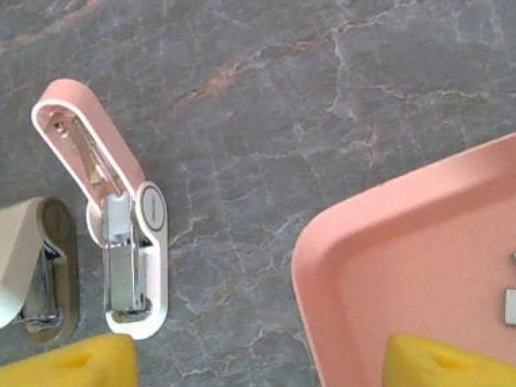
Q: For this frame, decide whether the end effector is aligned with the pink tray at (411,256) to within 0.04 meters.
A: no
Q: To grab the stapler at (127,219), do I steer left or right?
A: left
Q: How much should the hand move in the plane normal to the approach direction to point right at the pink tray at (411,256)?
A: right by 0.058 meters and down by 0.050 meters
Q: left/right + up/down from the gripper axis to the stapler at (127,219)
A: left by 0.057 meters and down by 0.051 meters
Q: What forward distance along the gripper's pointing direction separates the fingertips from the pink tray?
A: about 0.099 meters
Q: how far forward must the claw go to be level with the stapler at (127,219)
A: about 0.127 meters
